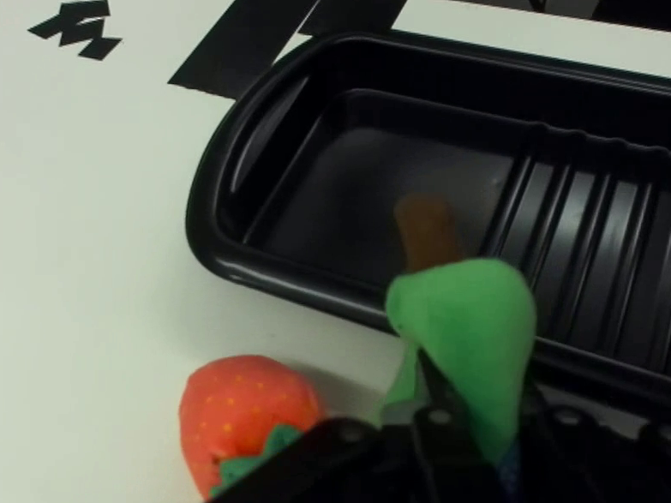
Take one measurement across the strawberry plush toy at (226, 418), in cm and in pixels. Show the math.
True span ≈ 4.1 cm
Edges: (182, 449), (295, 371)
Span in the image = √((295 − 182)² + (449 − 371)²) = 137 px
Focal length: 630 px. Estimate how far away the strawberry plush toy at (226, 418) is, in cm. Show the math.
Distance = focal length × true span ÷ span in the image = 630 × 4.1 ÷ 137 = 18.9 cm
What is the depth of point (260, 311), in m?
0.26
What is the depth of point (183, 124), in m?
0.32
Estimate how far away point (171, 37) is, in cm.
35.6
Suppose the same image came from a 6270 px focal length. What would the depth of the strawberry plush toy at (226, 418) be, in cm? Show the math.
Distance = focal length × true span ÷ span in the image = 6270 × 4.1 ÷ 137 = 187.6 cm
